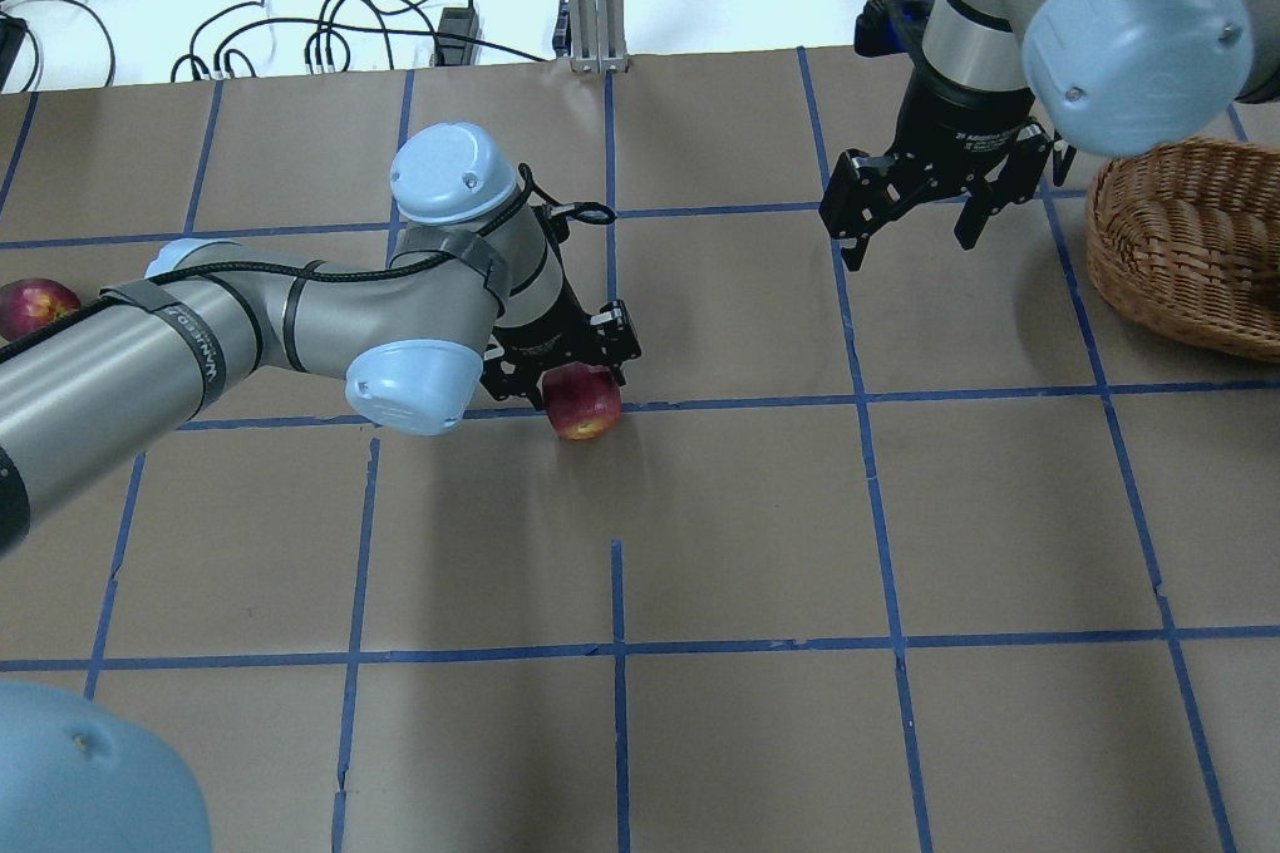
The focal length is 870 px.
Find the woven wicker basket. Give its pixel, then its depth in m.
(1191, 242), 0.904 m
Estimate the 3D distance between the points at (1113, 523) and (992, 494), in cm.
10.9
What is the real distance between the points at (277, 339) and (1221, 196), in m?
0.958
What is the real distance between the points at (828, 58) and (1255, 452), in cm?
62.4
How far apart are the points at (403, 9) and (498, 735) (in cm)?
99.6
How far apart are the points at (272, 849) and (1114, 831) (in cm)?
69.5
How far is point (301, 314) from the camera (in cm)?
54.5
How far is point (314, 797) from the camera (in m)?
0.747
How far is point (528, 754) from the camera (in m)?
0.751
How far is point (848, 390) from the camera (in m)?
0.875
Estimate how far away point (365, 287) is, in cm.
54.2
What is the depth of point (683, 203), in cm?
98.3
